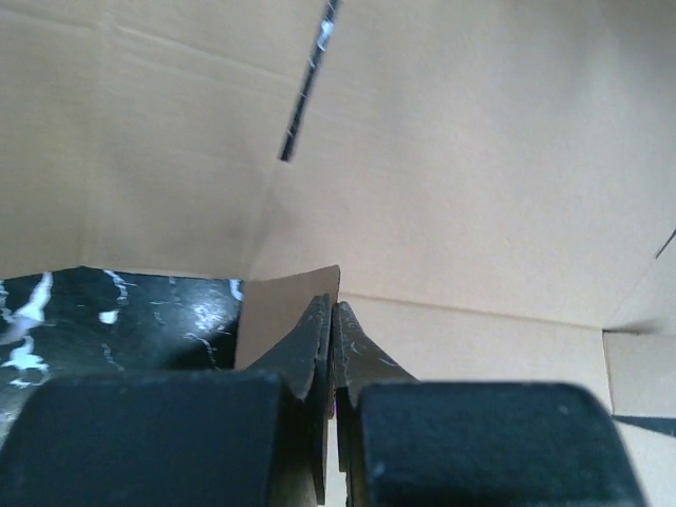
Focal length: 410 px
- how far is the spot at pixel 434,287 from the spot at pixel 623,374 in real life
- 171mm
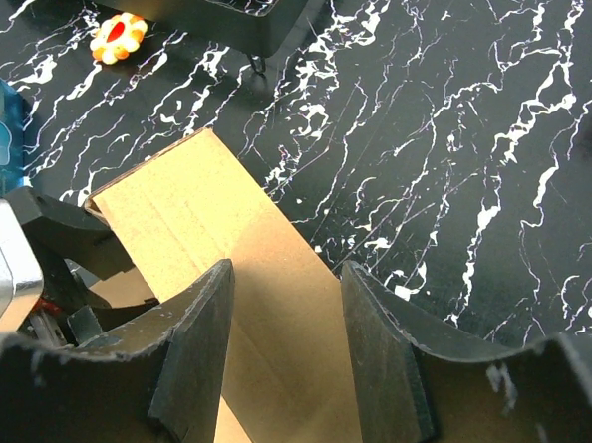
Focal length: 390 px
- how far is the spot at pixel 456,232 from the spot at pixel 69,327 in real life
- 300mm
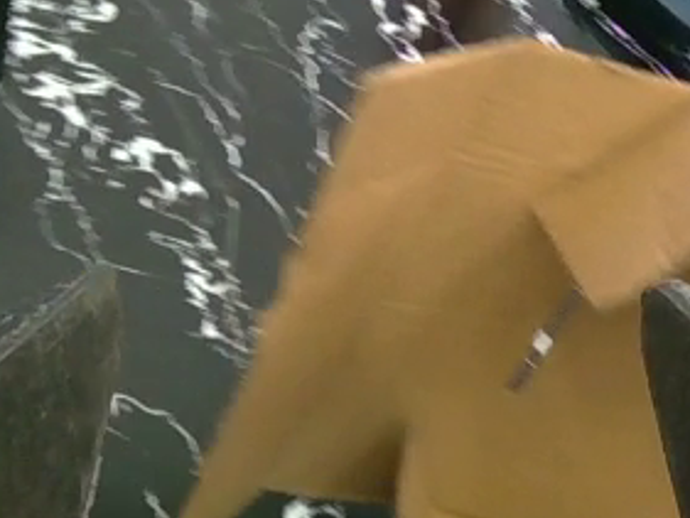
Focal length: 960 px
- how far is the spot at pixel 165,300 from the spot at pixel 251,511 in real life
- 94mm
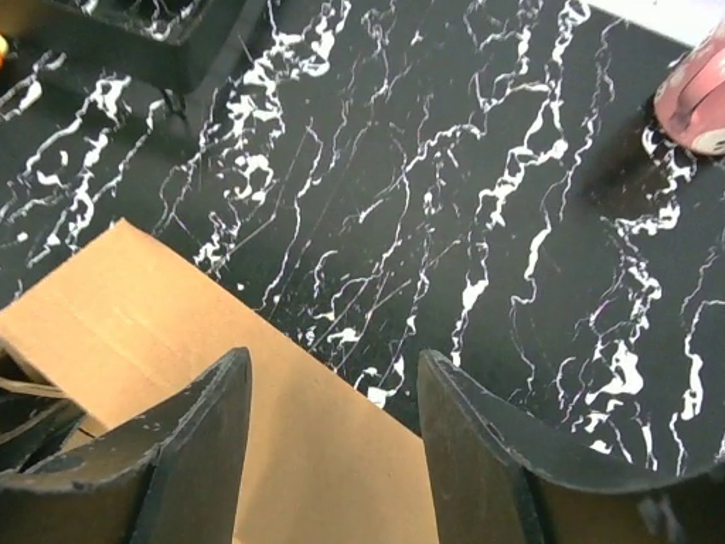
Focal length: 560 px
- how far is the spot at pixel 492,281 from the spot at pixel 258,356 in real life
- 271mm
